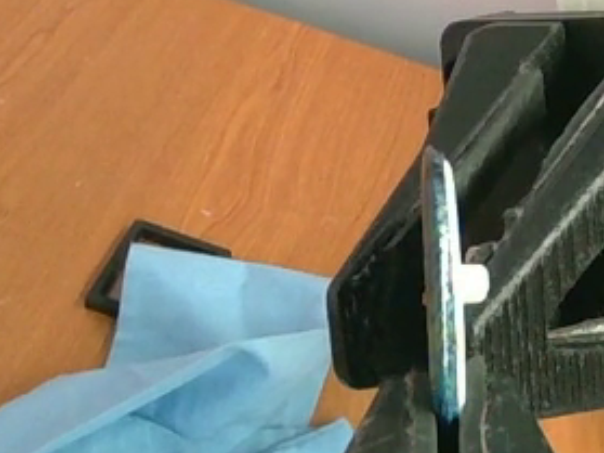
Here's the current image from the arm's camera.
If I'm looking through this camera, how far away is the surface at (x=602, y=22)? Roughly 15.2 centimetres
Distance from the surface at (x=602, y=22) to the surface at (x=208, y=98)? Roughly 56.1 centimetres
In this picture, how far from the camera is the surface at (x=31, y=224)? Roughly 59.2 centimetres
